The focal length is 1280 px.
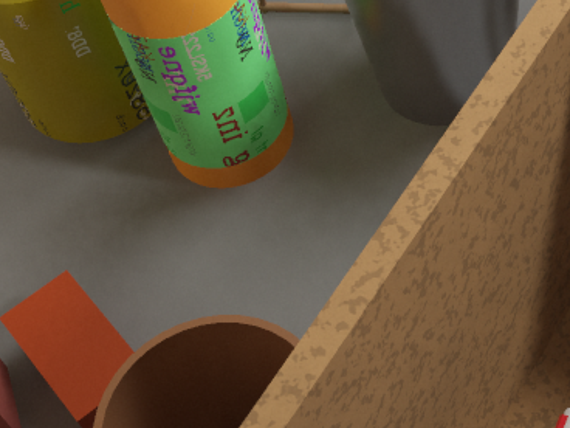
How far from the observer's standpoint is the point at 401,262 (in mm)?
335

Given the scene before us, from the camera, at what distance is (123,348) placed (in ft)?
1.651

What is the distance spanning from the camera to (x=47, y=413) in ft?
1.728

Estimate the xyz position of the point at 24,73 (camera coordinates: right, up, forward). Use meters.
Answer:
(-0.112, 0.060, 0.562)

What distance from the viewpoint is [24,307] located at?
0.523 metres

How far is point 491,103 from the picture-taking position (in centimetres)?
35.6

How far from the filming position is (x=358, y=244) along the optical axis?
543mm

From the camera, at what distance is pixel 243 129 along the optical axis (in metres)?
0.546

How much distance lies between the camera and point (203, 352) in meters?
0.452

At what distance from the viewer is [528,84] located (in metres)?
0.365
